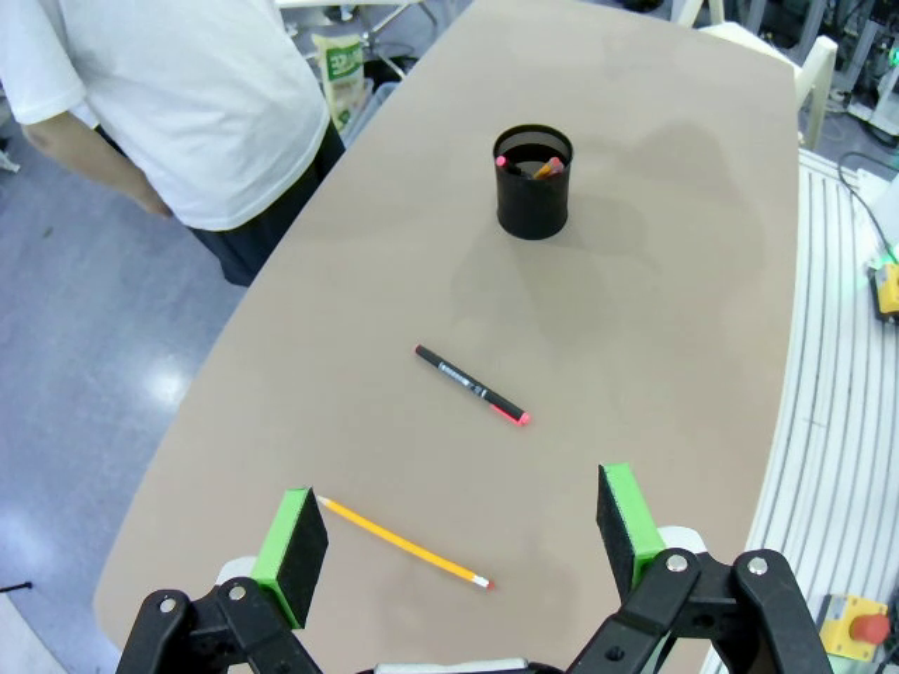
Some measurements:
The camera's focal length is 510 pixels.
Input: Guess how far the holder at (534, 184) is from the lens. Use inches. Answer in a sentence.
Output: The camera sees the holder at (534, 184) at a depth of 19.0 in.
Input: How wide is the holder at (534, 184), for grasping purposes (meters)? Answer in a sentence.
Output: Width-wise, the holder at (534, 184) comes in at 0.074 m.
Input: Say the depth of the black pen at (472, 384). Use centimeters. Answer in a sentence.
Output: The z-distance from the camera to the black pen at (472, 384) is 48.9 cm.
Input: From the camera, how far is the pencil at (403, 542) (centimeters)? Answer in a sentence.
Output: In this image, the depth of the pencil at (403, 542) is roughly 43.6 cm.
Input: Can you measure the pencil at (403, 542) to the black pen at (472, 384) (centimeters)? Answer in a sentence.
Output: The 3D distance between the pencil at (403, 542) and the black pen at (472, 384) comes to 16.4 cm.
